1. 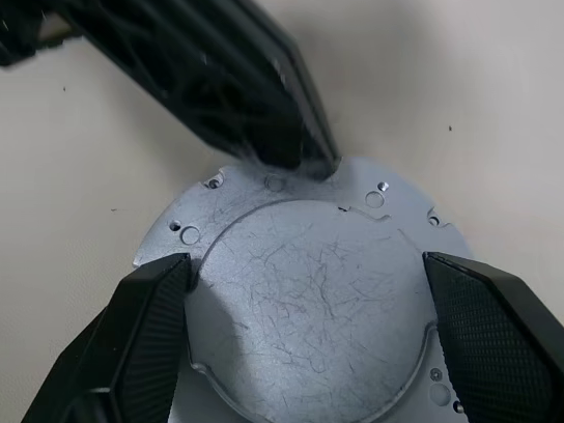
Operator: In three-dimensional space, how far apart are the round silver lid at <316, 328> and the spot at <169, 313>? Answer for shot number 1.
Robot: Approximately 3.3 cm.
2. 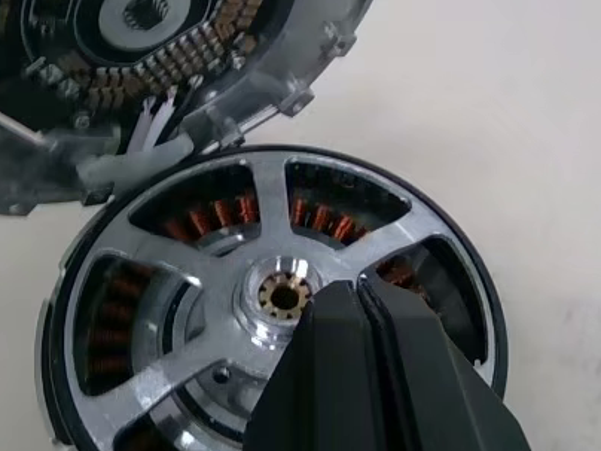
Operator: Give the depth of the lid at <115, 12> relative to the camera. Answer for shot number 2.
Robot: About 9.3 cm.
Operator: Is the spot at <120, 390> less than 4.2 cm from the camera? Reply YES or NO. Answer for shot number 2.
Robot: NO
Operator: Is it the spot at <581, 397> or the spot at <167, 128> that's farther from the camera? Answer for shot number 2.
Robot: The spot at <581, 397>.
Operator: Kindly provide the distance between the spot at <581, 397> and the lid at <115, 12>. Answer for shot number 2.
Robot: I get 13.9 cm.
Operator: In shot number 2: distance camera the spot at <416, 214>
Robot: It's 12.5 cm away.
